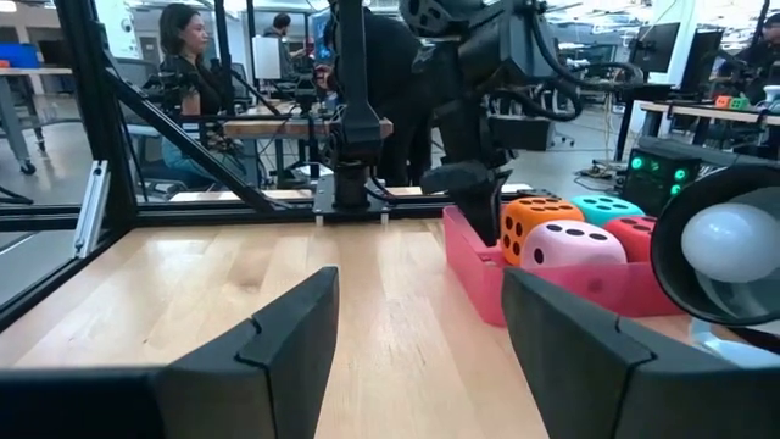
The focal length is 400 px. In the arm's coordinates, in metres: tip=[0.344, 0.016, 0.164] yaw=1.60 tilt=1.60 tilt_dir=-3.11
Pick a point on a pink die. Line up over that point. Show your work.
Pink die: pixel (564, 243)
Where the gripper would land: below the picture
Offset right in the picture ≈ 0.164 m
Offset up in the picture ≈ 0.266 m
Picture right, in the arm's axes = (cos(yaw), sin(yaw)) = (cos(1.60), sin(1.60)) = (-0.029, 1.000)
Picture up, in the arm's axes = (-sin(yaw), cos(yaw)) = (-1.000, -0.029)
Move = offset right × picture right + offset up × picture up = 0.164 × (-0.029, 1.000) + 0.266 × (-1.000, -0.029) = (-0.271, 0.156) m
Target = tip + move = (0.344, 0.016) + (-0.271, 0.156) = (0.073, 0.172) m
Distance to move = √((-0.271)² + 0.156²) = 0.313 m
Lined up already (within 0.02 m)? 0.313 ≥ 0.02, so no
